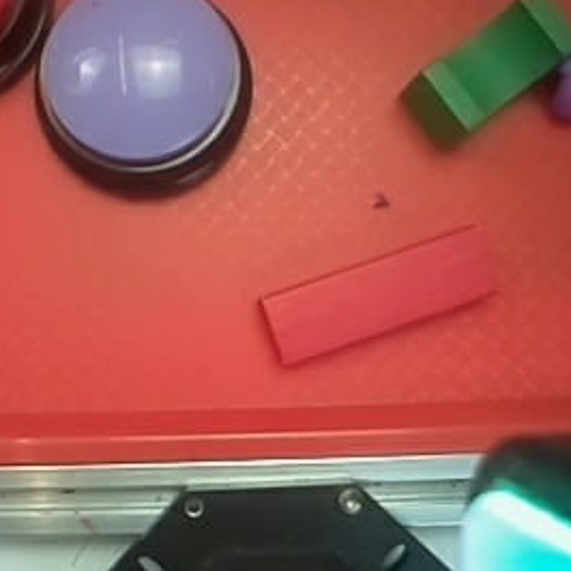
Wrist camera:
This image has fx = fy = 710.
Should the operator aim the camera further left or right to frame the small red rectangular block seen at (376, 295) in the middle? Right
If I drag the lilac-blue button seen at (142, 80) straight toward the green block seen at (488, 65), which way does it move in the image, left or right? Right
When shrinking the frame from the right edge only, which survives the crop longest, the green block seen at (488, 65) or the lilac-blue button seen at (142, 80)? The lilac-blue button
